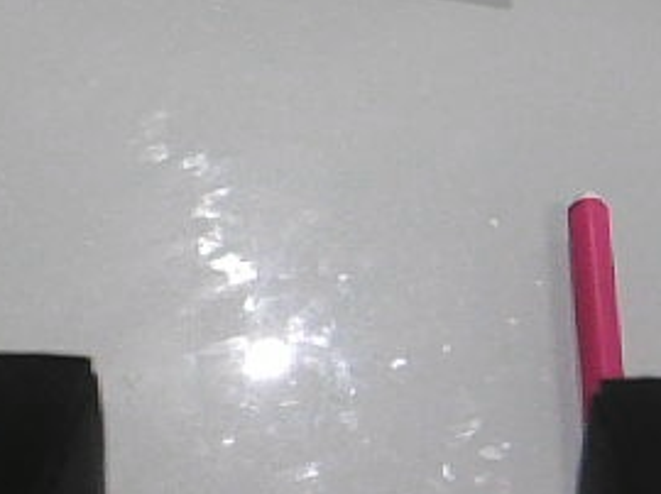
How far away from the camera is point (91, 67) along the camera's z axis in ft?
1.674

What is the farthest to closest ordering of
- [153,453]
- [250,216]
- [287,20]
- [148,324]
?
[287,20]
[250,216]
[148,324]
[153,453]

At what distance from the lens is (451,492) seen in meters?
0.402

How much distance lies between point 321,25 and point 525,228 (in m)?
0.136

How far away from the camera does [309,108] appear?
49.9 centimetres

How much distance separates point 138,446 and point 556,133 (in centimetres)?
21.2

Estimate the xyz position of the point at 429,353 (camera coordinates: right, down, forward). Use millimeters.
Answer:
(36, 38, 432)

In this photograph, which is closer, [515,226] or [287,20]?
[515,226]

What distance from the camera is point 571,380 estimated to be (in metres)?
0.427

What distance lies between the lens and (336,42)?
1.709 ft

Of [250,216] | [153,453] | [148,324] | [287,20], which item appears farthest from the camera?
[287,20]

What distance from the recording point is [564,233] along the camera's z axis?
464 mm

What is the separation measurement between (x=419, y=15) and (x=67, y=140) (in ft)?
0.541

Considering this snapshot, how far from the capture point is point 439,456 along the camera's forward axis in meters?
0.410

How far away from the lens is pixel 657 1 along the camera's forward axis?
54.0 cm

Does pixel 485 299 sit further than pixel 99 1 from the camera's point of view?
No

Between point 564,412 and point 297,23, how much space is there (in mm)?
213

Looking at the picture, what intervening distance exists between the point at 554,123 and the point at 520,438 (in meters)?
0.146

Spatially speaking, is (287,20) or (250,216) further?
(287,20)

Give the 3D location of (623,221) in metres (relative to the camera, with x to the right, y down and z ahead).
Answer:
(0.114, -0.010, 0.467)

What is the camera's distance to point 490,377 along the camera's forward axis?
42.7 centimetres

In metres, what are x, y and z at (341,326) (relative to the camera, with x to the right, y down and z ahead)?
(0.004, 0.029, 0.438)

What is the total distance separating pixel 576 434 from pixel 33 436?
1.097 ft
